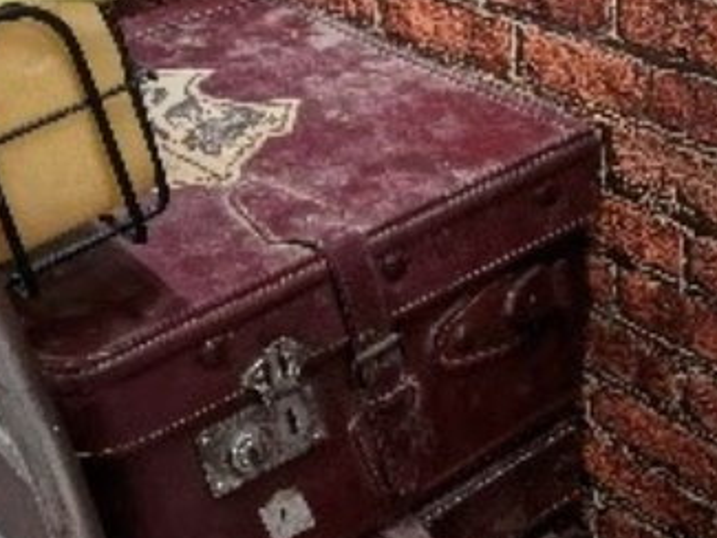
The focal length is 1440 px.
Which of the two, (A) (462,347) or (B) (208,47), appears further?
(B) (208,47)

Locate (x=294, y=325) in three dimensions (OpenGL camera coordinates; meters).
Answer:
(-0.07, -0.06, -1.50)

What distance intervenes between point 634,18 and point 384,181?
1.14 feet

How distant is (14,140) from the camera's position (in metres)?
1.37

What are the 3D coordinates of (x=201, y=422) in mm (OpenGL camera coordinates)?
(-155, -153, -1456)

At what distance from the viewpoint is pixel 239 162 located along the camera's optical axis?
67.3 inches

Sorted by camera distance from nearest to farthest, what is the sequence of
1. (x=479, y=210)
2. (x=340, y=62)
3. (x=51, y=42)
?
(x=51, y=42) → (x=479, y=210) → (x=340, y=62)

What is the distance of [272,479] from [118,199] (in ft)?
1.10

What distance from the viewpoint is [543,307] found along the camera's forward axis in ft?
5.83

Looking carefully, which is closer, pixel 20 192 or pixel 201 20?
pixel 20 192

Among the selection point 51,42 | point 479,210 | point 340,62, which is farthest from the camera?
point 340,62

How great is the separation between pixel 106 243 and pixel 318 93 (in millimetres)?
446

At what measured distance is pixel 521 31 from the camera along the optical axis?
1825mm

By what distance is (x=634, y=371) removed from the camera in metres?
1.85

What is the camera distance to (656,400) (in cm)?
183

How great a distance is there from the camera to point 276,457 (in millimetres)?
1528

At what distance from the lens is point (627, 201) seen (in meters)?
1.76

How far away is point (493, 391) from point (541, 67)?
0.41 meters

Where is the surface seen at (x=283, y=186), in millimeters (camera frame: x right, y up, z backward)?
(-84, 93, -1649)

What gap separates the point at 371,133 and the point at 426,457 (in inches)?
15.7

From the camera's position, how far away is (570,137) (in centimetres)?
172

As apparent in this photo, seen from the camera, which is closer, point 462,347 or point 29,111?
point 29,111

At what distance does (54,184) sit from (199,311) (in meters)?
0.18
